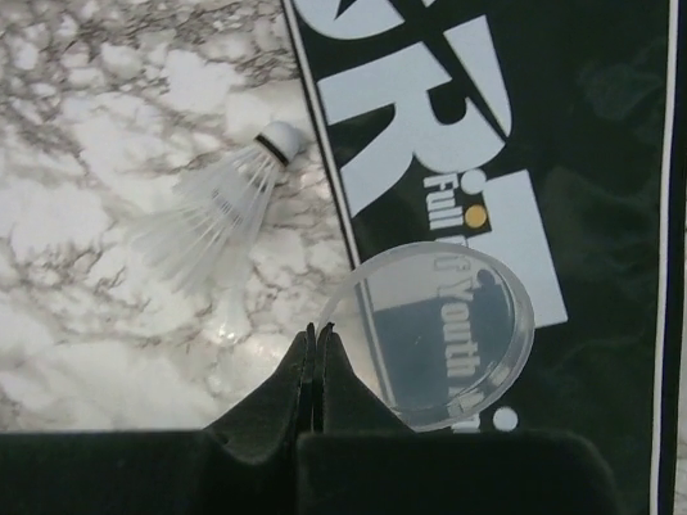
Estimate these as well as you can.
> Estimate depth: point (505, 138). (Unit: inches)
10.8 in.
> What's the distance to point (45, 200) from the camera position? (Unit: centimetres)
39.6 cm.
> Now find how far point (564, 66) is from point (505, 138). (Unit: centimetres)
4.5 cm.
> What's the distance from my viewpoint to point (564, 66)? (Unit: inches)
10.3 in.
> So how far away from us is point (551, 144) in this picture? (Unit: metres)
0.265 m.
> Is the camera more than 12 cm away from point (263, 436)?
Nope.
